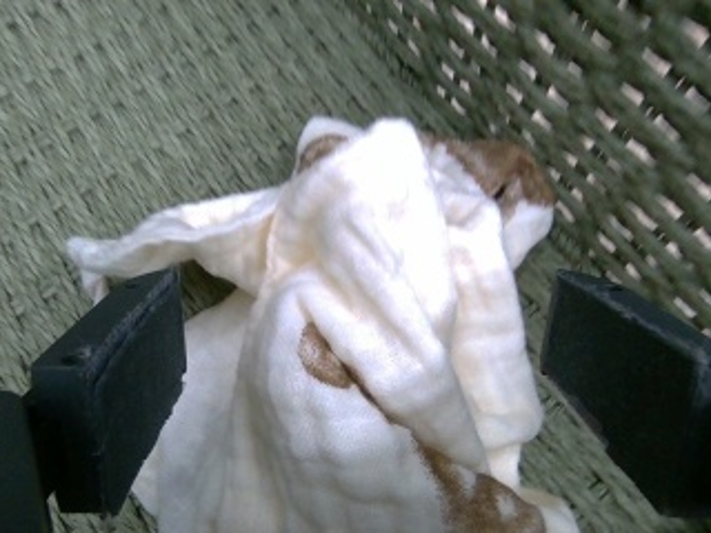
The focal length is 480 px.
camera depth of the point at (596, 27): 11.3 centimeters.
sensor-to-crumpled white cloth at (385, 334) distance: 10.1 centimeters.
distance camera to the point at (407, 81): 18.5 centimeters.
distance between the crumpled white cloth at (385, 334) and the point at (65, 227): 12.6 centimeters.
